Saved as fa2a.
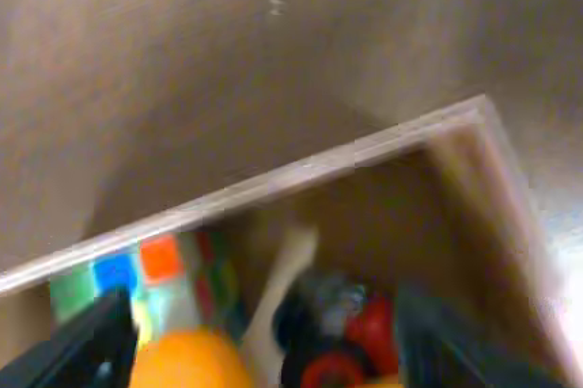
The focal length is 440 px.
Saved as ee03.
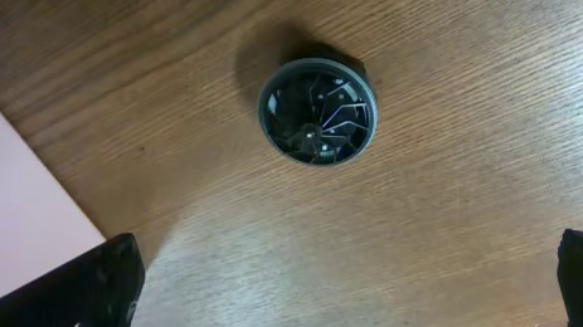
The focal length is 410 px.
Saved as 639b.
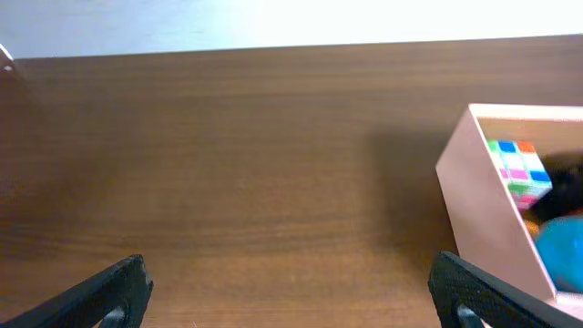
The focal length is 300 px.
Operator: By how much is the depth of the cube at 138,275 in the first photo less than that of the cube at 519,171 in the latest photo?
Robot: 13.0 cm
